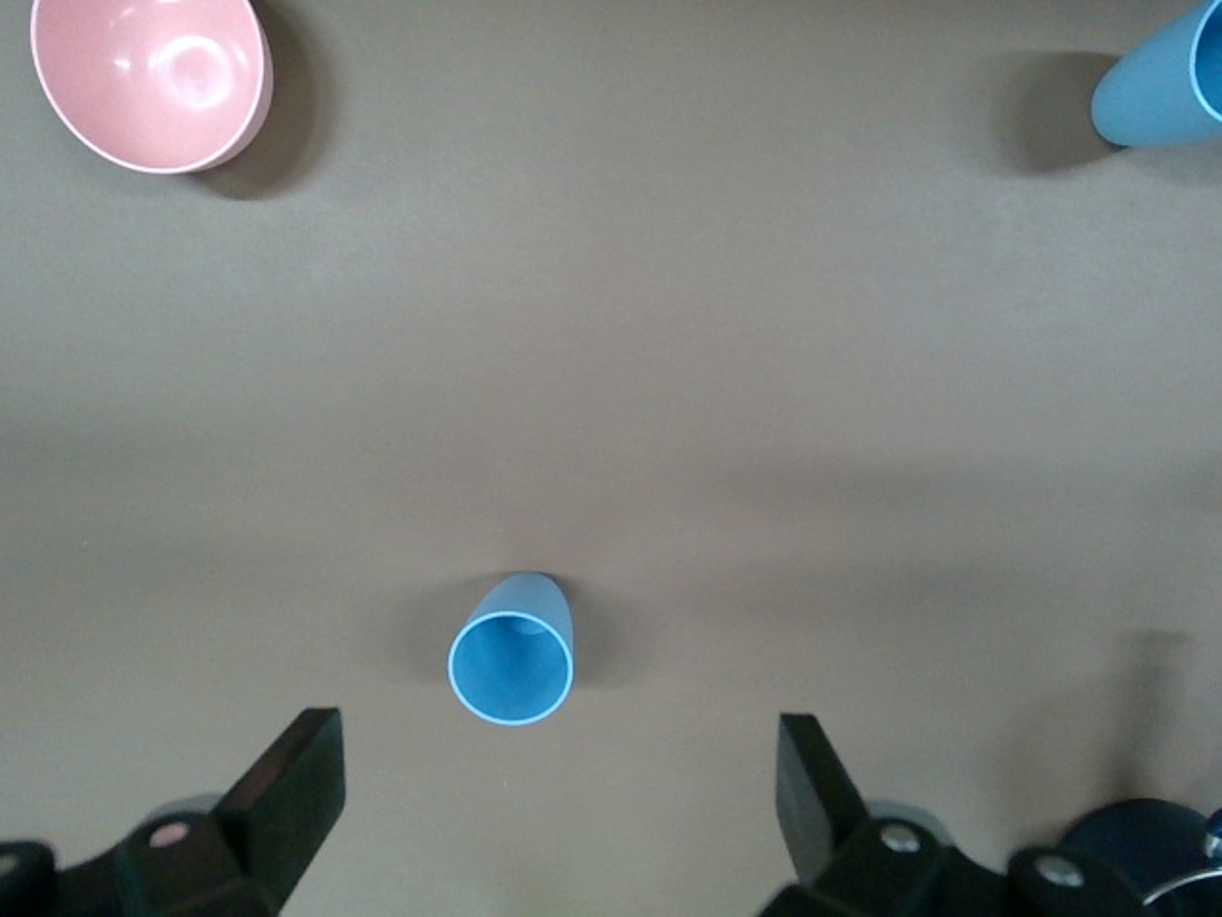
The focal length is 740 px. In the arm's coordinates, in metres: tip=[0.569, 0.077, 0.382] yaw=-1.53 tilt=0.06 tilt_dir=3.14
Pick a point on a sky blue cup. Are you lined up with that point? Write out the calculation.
Sky blue cup: pixel (510, 654)
Spot straight below the gripper: (596, 451)
Error right in the image ≈ -0.066 m
Error up in the image ≈ -0.145 m
Image right, in the arm's axes = (cos(yaw), sin(yaw)) = (cos(-1.53), sin(-1.53)) = (0.041, -0.999)
Image up, in the arm's axes = (-sin(yaw), cos(yaw)) = (0.999, 0.041)
Move = error right · image right + error up · image up = -0.066 · (0.041, -0.999) + (-0.145) · (0.999, 0.041) = (-0.148, 0.060) m
Goal = tip + move = (0.569, 0.077) + (-0.148, 0.060) = (0.421, 0.137) m
Distance to move = √((-0.148)² + 0.060²) = 0.160 m
Lined up (within 0.02 m)? 0.160 ≥ 0.02, so no
